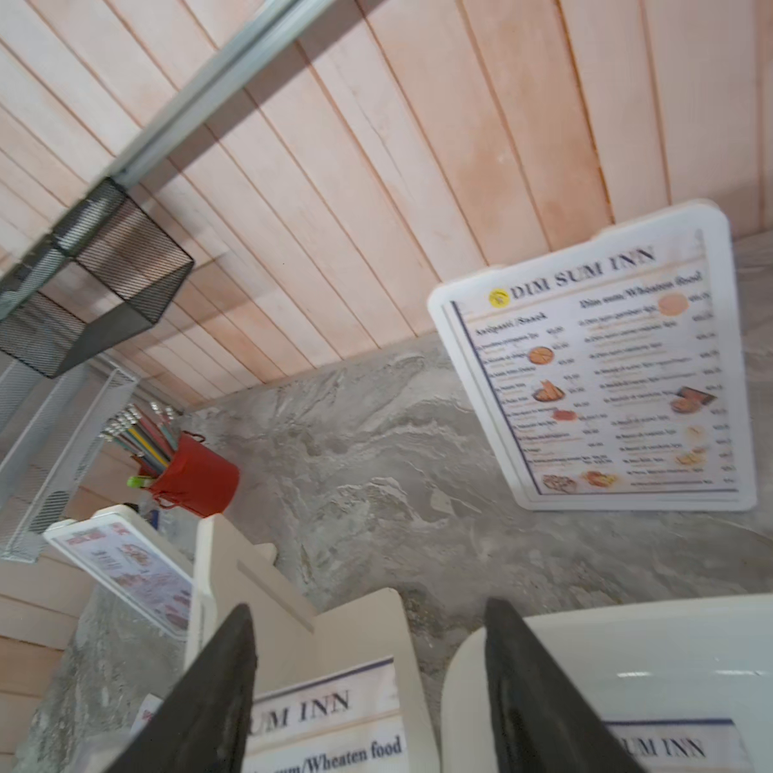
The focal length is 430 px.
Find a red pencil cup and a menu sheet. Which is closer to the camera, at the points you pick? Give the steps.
Red pencil cup: pixel (199, 481), depth ~ 64.1 cm
Menu sheet: pixel (594, 342), depth ~ 27.9 cm
Compare the depths: 27.9 < 64.1
Answer: menu sheet
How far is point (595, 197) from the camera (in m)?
0.44
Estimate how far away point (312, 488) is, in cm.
59.3
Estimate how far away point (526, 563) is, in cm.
37.8
